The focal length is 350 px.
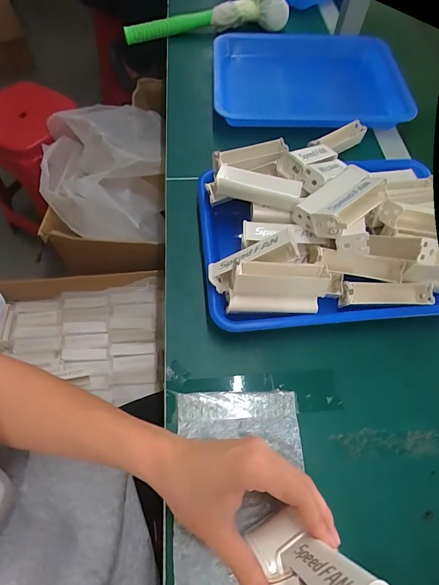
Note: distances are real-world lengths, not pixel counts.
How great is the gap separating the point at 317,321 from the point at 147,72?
1439 millimetres

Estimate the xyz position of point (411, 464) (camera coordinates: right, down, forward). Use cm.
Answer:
(18.8, 16.9, 34.4)

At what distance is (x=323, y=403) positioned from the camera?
370mm

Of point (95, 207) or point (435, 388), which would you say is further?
point (95, 207)

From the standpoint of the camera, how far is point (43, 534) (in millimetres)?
357

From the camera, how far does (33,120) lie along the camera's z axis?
103.3cm

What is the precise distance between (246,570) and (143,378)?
1.739 feet

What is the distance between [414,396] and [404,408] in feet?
0.059

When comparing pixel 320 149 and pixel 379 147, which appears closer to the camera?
pixel 320 149

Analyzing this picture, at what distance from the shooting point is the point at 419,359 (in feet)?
1.266

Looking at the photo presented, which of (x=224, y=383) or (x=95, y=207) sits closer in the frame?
(x=224, y=383)

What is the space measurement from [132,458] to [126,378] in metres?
0.468

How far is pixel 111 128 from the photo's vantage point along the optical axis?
1038 mm

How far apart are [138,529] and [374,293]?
40.6 centimetres

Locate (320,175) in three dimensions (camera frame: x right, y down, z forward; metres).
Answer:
(0.121, -0.139, 0.417)

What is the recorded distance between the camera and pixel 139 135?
1055 mm

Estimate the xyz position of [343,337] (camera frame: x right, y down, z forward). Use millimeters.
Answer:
(141, 51, 399)

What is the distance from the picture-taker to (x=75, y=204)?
0.853m

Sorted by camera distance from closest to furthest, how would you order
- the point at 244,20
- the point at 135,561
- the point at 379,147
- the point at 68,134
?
the point at 135,561, the point at 379,147, the point at 244,20, the point at 68,134

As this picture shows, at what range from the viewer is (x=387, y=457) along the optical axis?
1.139ft

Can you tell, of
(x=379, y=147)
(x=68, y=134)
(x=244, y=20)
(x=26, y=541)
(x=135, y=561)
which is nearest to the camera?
(x=26, y=541)

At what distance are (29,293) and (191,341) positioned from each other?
0.575 metres

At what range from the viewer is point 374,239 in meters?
0.399
